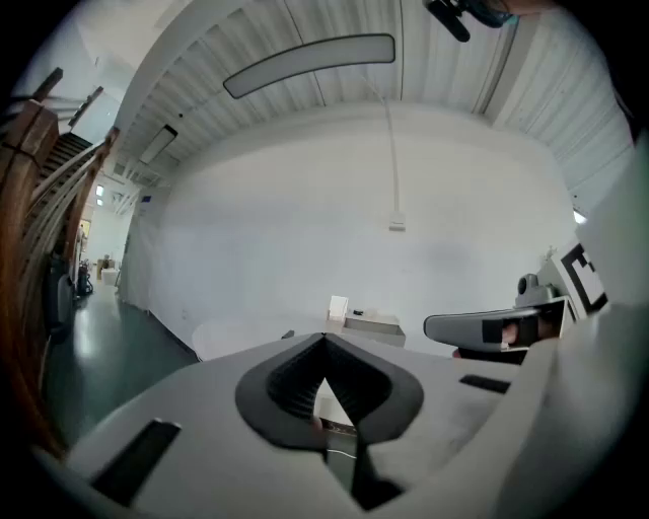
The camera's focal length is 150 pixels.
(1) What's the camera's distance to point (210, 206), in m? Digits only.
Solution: 1.228
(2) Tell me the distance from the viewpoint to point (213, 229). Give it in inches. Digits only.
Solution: 45.5
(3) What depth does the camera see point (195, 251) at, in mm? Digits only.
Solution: 1185
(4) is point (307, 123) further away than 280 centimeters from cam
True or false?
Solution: false
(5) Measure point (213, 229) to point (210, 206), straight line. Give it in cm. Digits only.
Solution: 28.7
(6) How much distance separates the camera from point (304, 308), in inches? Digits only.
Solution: 33.3
